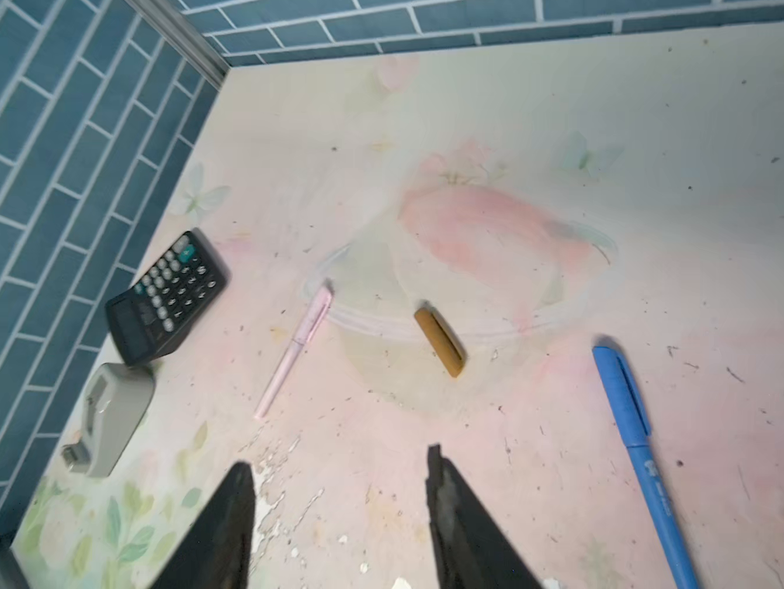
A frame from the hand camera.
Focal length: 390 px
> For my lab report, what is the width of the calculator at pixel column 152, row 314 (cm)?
15.4
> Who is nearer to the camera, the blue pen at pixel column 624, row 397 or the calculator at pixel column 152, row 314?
blue pen
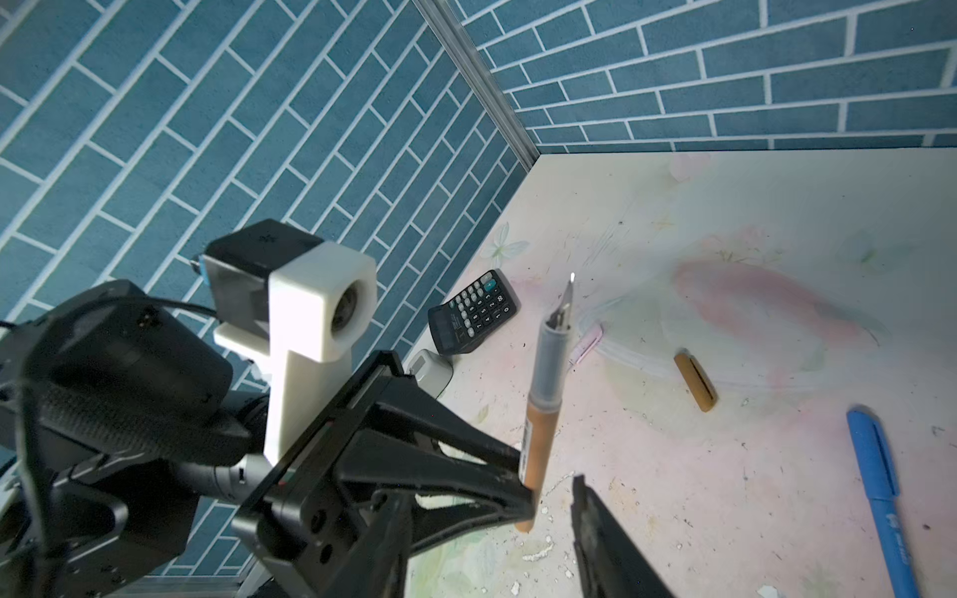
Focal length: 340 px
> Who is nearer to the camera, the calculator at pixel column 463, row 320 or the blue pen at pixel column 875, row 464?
blue pen
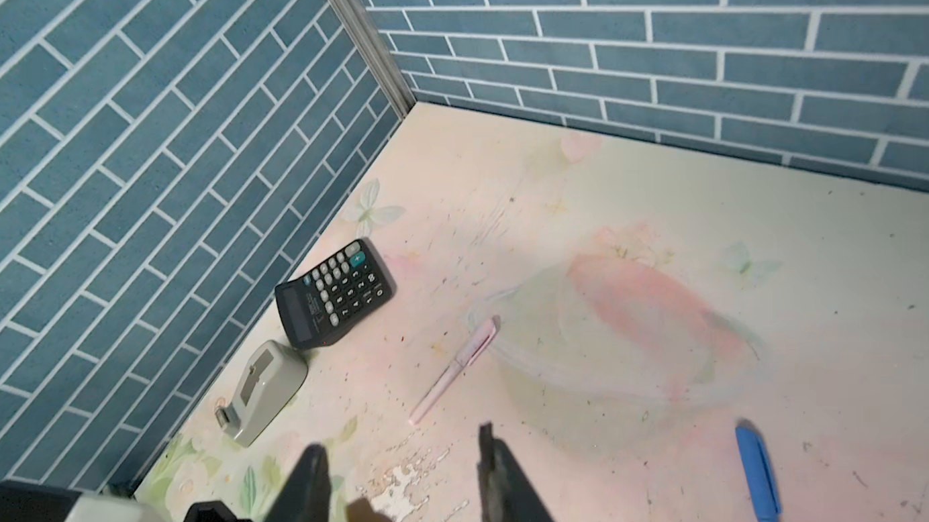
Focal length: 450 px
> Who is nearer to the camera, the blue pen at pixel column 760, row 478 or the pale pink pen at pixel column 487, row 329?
blue pen
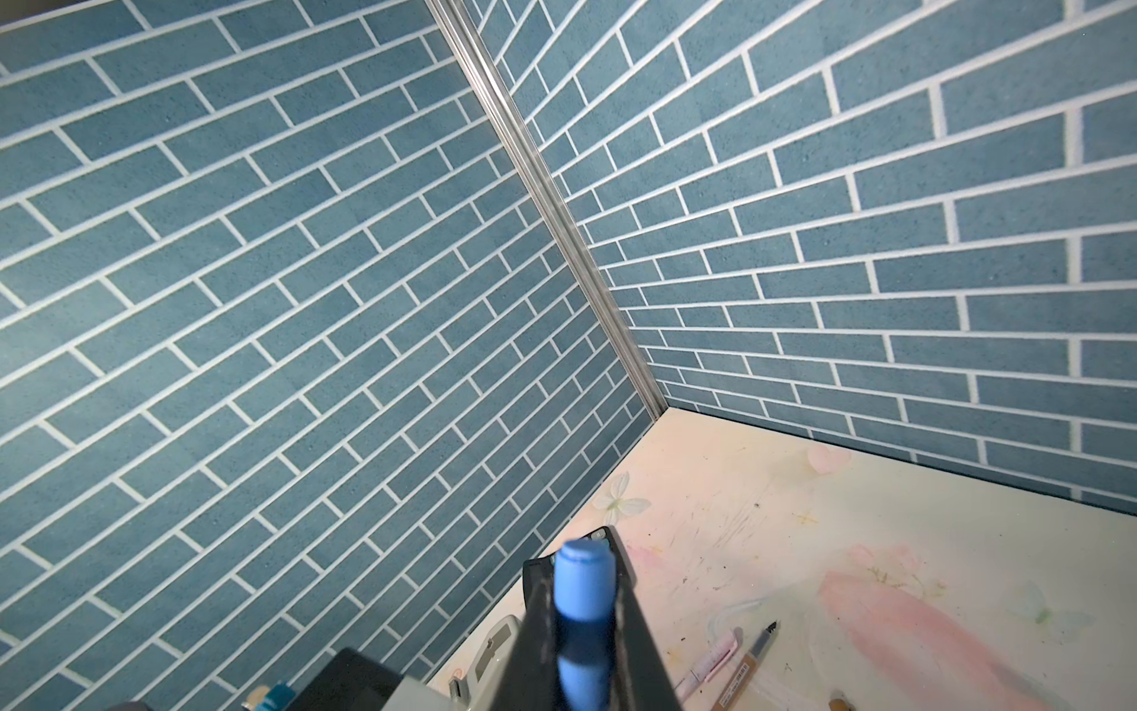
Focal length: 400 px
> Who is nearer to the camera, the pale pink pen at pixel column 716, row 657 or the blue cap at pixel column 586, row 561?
blue cap
